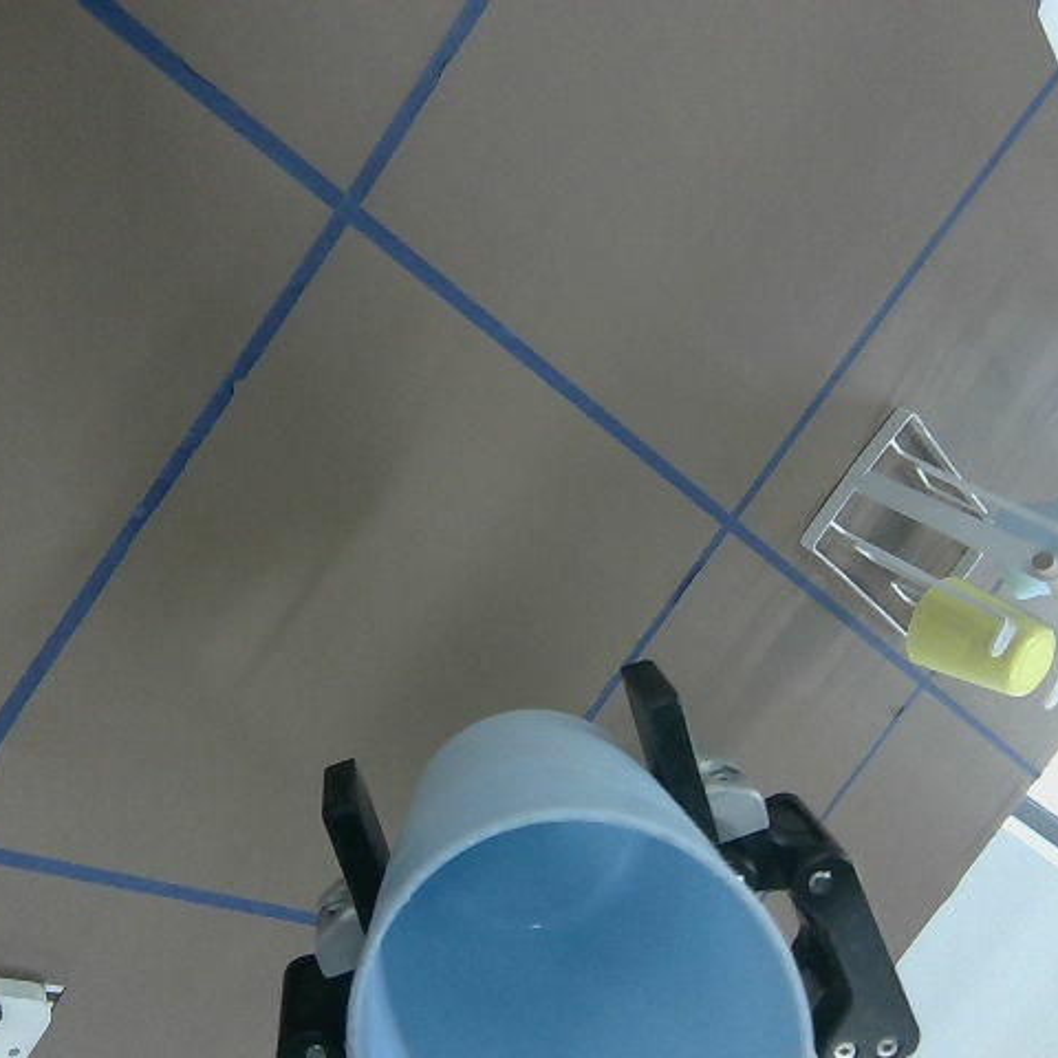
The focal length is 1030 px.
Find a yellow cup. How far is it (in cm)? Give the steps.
Location: (959, 622)
Edges: (961, 680), (1002, 599)
Size in pixels = √((1002 - 961)² + (680 - 599)²) = 91 px
Real size ≈ 7.0 cm
Depth = focal length · real size / size in pixels = 1030 · 7.0 / 91 = 79.2 cm
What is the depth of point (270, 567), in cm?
57.6
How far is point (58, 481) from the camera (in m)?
0.494
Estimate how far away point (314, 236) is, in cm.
50.7
